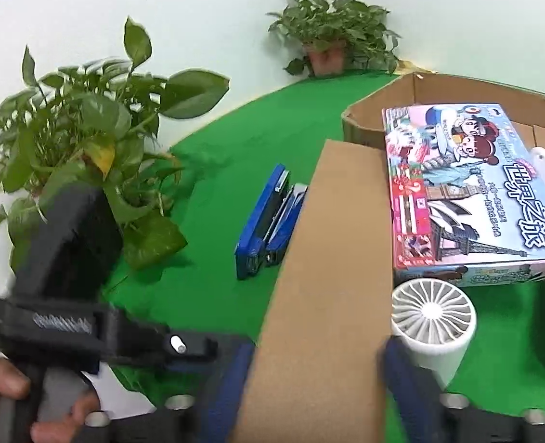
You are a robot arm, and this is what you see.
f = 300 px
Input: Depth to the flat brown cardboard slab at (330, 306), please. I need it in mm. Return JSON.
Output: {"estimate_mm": 158}
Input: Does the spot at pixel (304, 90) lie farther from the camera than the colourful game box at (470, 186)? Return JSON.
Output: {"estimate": true}
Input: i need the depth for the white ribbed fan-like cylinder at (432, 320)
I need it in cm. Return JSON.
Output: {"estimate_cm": 13.8}
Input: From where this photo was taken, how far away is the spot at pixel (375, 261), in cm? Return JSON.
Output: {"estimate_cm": 18.1}
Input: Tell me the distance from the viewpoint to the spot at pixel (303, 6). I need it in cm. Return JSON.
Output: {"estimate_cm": 88.7}
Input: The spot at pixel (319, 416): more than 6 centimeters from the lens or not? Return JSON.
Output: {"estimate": true}
